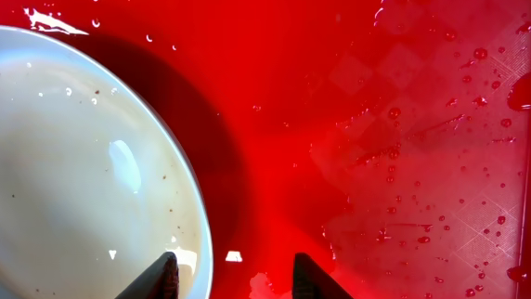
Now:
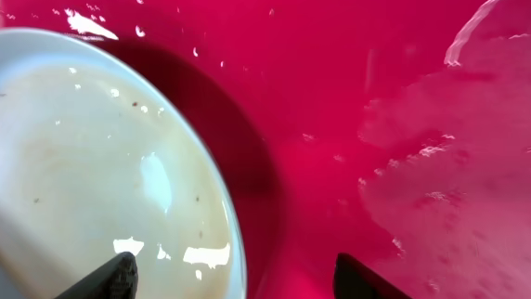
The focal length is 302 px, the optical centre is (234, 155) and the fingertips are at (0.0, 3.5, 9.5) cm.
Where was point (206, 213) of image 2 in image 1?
[173, 189]
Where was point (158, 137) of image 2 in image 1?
[122, 122]
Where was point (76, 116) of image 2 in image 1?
[43, 109]
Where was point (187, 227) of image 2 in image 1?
[156, 203]
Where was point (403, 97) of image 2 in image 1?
[337, 65]
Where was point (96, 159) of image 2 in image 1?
[67, 150]
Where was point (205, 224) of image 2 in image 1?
[173, 198]
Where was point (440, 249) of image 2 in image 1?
[386, 201]
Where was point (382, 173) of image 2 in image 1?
[327, 137]
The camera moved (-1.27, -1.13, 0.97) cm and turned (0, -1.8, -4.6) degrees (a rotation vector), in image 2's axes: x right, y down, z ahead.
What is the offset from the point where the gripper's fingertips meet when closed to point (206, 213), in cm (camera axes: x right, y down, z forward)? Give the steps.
Match in image 1: (173, 189)
Lens distortion: small
Corrected for the turn = (173, 189) rotated by (0, 1.8, 4.6) degrees = (180, 184)
Parallax in y = 184 - 213 = -29 px
Pixels from centre = 184 - 155 = 29 px
Depth = (focal length * move down - pixels from centre * move ahead) / parallax = (302 * (-1.13) - 29 * 0.97) / (-29) = (-341.26 - 28.13) / (-29) = -369.39 / (-29) = 12.7 cm
Right of the camera = (x - centre x) * depth / focal length = (206 - 234) * 12.7 / 302 = -1.2 cm
Down from the camera = (y - centre y) * depth / focal length = (213 - 155) * 12.7 / 302 = 2.4 cm
From the fingertips = (right, down, depth) - fingertips = (-1.2, 2.4, 12.7) - (0.0, 3.5, 9.5) = (-1.2, -1.1, 3.2) cm
Between the fingers? no
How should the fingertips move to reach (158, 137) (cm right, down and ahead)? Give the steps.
Match in image 1: (122, 122)
Lens distortion: small
Corrected for the turn = (122, 122) rotated by (0, 1.8, 4.6) degrees = (136, 114)
Parallax in y = 114 - 137 = -23 px
Pixels from centre = 114 - 155 = -41 px
Depth = (focal length * move down - pixels from centre * move ahead) / parallax = (302 * (-1.13) - (-41) * 0.97) / (-23) = (-341.26 - (-39.77)) / (-23) = -301.49 / (-23) = 13.1 cm
Right of the camera = (x - centre x) * depth / focal length = (158 - 234) * 13.1 / 302 = -3.3 cm
Down from the camera = (y - centre y) * depth / focal length = (137 - 155) * 13.1 / 302 = -0.8 cm
From the fingertips = (right, down, depth) - fingertips = (-3.3, -0.8, 13.1) - (0.0, 3.5, 9.5) = (-3.3, -4.3, 3.6) cm
Between the fingers? no
